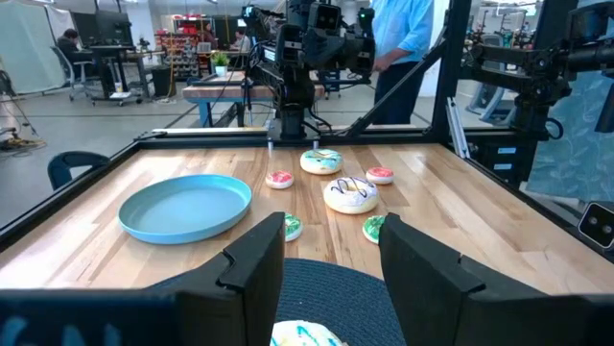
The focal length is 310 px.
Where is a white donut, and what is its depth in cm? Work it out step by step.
Pixel: (350, 193)
Edges: (324, 195), (377, 195)
Span in pixels = 377 - 324 = 53 px
Real span ≈ 8.0 cm
Depth = focal length × real span / span in pixels = 310 × 8.0 / 53 = 46.8 cm
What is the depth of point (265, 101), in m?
1.971
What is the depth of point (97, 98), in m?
4.855
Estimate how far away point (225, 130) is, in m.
0.855
